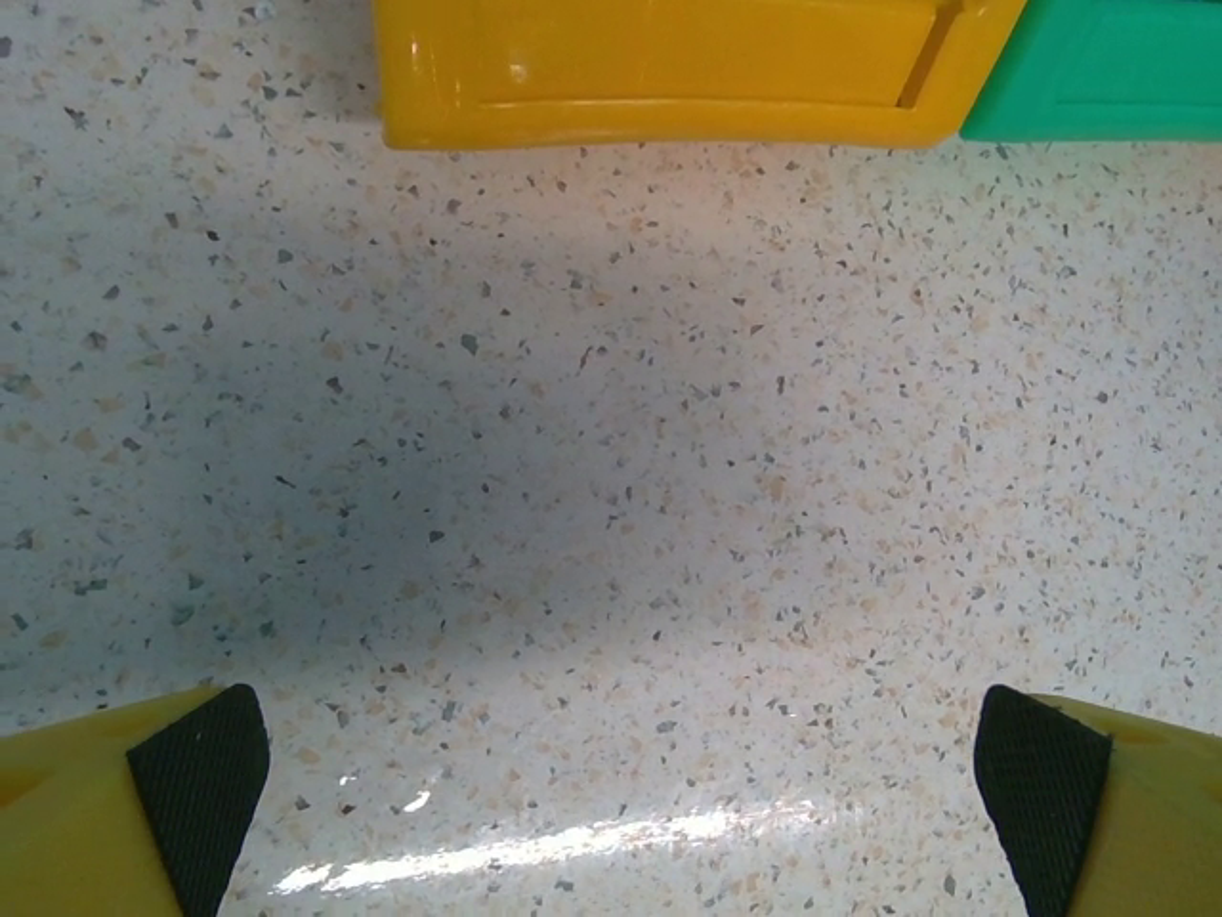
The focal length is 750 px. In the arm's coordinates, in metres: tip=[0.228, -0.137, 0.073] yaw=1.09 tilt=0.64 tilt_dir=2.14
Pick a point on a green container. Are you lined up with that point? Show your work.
Green container: pixel (1110, 67)
Where the gripper would land if it went straight down: (515, 645)
Offset right in the image ≈ 0.118 m
Offset up in the image ≈ 0.122 m
Image right, in the arm's axes = (cos(yaw), sin(yaw)) = (cos(1.09), sin(1.09)) = (0.462, 0.887)
Image up, in the arm's axes = (-sin(yaw), cos(yaw)) = (-0.887, 0.462)
Move = offset right * image right + offset up * image up = 0.118 * (0.462, 0.887) + 0.122 * (-0.887, 0.462) = (-0.054, 0.161) m
Target = tip + move = (0.228, -0.137) + (-0.054, 0.161) = (0.174, 0.024) m
Distance to move = sqrt((-0.054)^2 + 0.161^2) = 0.170 m
Lined up (within 0.02 m)? 0.170 >= 0.02, so no
